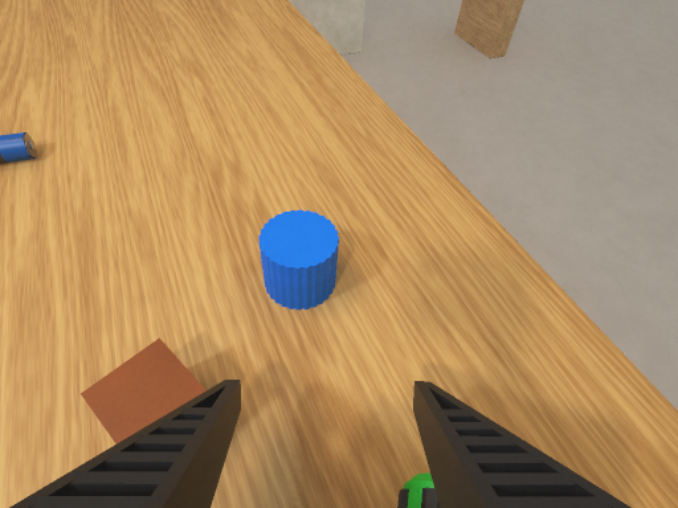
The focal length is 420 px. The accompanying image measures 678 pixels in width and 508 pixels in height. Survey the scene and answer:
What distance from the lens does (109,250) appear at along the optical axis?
19.3cm

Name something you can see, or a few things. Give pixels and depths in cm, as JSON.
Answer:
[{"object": "cap", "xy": [299, 258], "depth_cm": 16.0}, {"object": "block", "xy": [142, 390], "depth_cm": 12.6}]

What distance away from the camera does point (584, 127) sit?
1.723 m

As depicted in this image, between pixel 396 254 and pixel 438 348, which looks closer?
pixel 438 348

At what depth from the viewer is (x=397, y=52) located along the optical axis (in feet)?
6.850

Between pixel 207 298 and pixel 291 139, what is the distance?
0.398 feet

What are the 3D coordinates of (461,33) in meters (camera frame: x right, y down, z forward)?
(0.645, -1.160, 2.220)

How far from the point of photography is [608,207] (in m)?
1.406

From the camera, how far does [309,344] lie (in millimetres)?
168

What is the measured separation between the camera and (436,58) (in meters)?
2.063

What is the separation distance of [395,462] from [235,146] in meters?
0.190

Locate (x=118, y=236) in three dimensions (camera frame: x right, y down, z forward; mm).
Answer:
(-104, -8, 199)

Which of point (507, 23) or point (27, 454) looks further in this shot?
point (507, 23)

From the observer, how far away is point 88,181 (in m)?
0.223

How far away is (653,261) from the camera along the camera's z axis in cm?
125.5

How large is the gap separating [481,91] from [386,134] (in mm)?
1831

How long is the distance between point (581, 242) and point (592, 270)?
0.359 ft

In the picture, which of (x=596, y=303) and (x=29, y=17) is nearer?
(x=29, y=17)
